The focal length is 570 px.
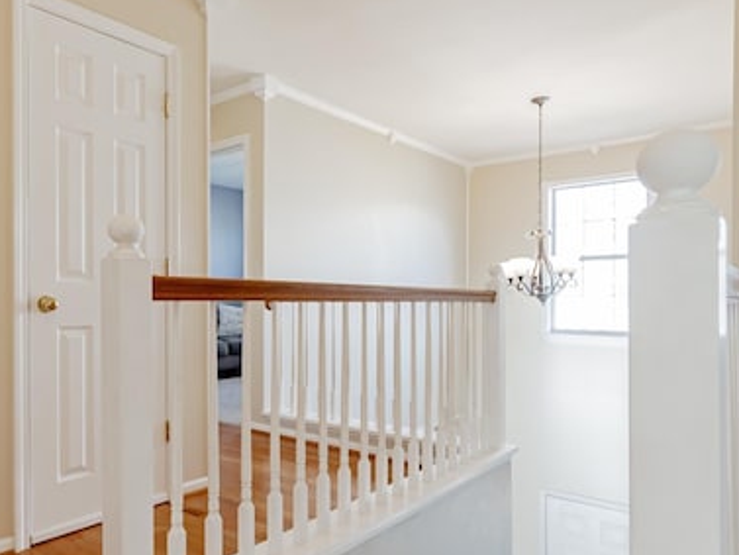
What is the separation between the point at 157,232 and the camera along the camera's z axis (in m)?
2.52

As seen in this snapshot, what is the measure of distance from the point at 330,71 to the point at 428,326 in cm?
229

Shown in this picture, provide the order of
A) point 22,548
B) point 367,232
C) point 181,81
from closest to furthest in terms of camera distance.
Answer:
1. point 22,548
2. point 181,81
3. point 367,232

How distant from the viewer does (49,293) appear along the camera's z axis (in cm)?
212

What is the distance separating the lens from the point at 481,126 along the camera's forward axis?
17.0 feet

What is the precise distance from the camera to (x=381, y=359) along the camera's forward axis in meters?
2.08

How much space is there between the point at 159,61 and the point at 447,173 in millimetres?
3999

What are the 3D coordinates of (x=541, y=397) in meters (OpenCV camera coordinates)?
(1.66, 1.17, 5.63)

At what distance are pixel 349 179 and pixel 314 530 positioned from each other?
11.3 ft

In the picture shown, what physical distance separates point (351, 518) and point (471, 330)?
1155 millimetres

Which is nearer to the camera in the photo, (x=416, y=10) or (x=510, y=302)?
(x=416, y=10)

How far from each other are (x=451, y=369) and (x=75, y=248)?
1659mm

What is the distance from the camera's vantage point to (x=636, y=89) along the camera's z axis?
4322 mm

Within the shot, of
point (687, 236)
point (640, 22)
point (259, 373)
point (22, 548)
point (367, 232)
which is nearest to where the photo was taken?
point (687, 236)

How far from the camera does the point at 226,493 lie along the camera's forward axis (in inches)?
103

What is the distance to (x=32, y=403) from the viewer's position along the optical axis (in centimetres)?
205

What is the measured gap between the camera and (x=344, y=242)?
473 cm

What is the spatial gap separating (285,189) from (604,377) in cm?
338

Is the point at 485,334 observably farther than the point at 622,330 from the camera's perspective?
No

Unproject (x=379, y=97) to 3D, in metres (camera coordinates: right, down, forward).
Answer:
(0.06, -1.36, 4.42)

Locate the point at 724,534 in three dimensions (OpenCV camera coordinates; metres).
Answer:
(0.42, 0.31, 0.70)

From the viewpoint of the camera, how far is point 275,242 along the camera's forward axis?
13.4 feet

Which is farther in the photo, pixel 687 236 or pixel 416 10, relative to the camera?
pixel 416 10
